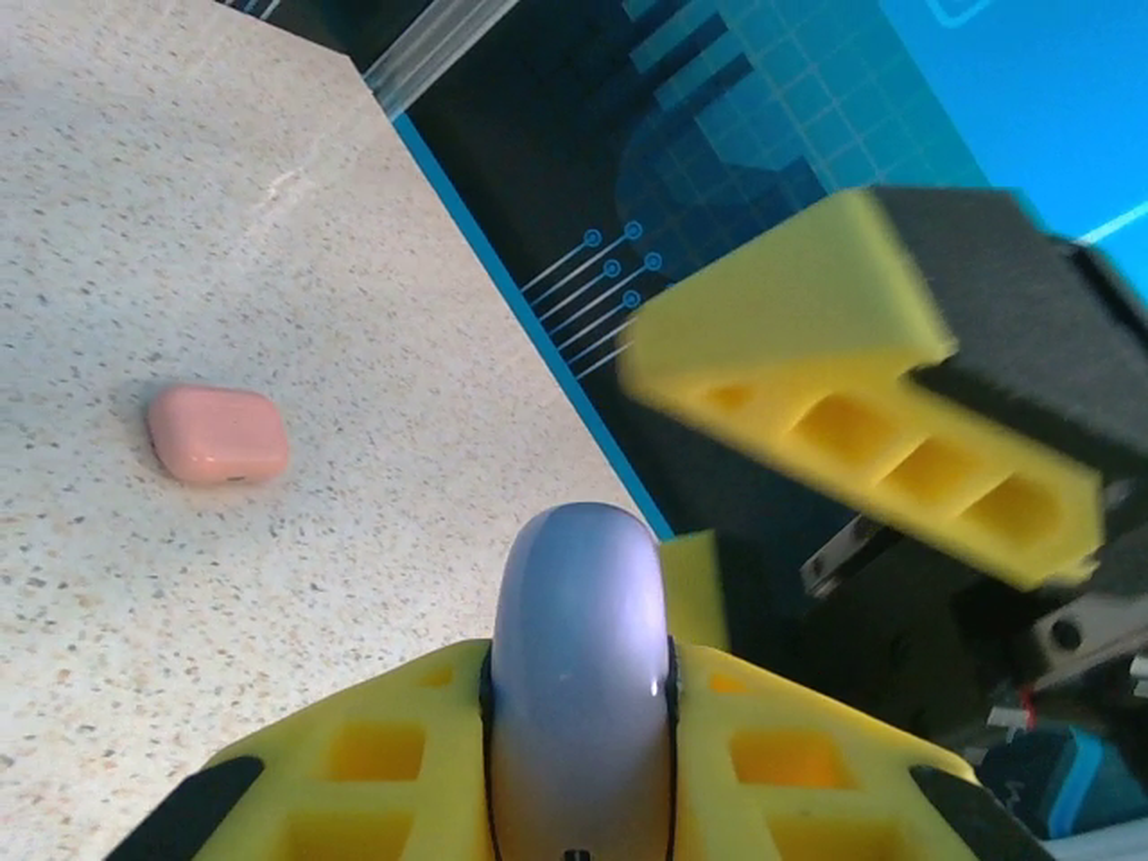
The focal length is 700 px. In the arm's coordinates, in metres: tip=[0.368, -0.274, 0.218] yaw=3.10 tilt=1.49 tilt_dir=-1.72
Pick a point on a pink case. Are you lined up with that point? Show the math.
Pink case: at (212, 434)
Where the gripper would land if lowered vertically: below the image
Offset right in the image ≈ -0.033 m
Offset up in the image ≈ 0.182 m
Image right, in the arm's axes = (cos(yaw), sin(yaw)) = (cos(3.10), sin(3.10)) = (-0.999, 0.042)
Image up, in the arm's axes = (-sin(yaw), cos(yaw)) = (-0.042, -0.999)
Move = offset right * image right + offset up * image up = -0.033 * (-0.999, 0.042) + 0.182 * (-0.042, -0.999) = (0.025, -0.183) m
New position = tip + move = (0.368, -0.274) + (0.025, -0.183) = (0.393, -0.457) m
Length of the move = sqrt(0.025^2 + (-0.183)^2) = 0.185 m
Lined up (within 0.02 m)? 0.185 >= 0.02, so no
